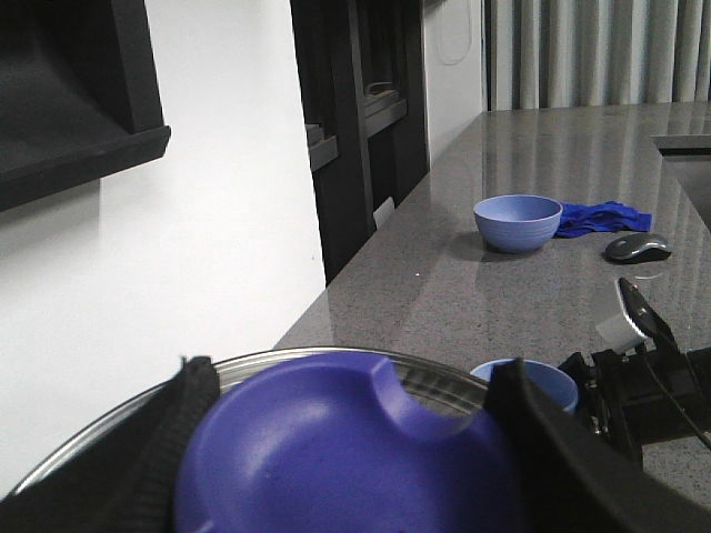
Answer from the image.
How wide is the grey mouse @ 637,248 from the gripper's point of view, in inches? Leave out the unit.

1.9

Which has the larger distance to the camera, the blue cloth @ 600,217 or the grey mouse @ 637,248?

blue cloth

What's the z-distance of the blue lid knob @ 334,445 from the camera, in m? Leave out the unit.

0.108

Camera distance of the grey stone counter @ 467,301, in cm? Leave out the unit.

78.7

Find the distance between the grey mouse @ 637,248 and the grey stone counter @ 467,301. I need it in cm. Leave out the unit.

28.9

